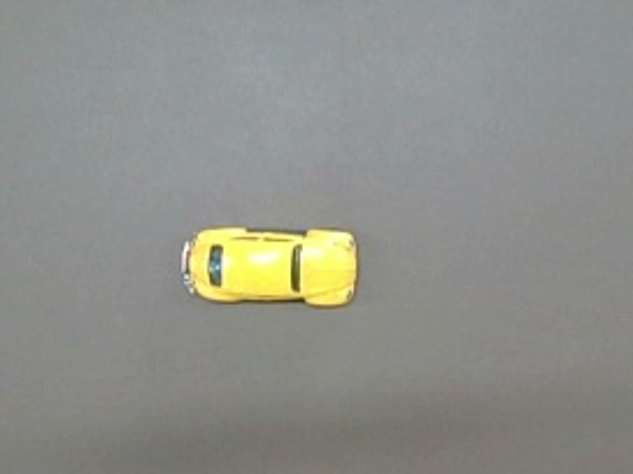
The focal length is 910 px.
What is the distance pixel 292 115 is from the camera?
0.589 meters

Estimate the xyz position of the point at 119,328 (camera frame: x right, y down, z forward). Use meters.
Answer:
(-0.129, 0.061, 0.592)

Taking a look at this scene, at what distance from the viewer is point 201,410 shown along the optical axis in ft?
1.946

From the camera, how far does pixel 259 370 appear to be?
59.3 centimetres

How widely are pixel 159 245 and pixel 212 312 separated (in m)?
0.056

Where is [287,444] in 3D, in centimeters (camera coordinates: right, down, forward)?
(-1.9, 14.0, 59.3)

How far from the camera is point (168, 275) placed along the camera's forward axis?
59.1 cm

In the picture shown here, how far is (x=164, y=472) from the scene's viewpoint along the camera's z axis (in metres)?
0.594

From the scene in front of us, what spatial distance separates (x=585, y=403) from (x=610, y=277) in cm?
8.5

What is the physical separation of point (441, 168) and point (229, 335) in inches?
6.91

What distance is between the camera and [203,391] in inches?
23.34

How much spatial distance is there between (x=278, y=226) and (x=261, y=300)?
5.0 cm

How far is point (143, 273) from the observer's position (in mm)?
591

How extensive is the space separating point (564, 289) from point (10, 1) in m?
0.400

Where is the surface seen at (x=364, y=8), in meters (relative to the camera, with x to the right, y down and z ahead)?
(0.030, -0.143, 0.587)

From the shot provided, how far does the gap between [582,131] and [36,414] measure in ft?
1.325

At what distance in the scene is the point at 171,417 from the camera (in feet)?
1.946

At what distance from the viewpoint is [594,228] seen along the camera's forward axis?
59.0 centimetres
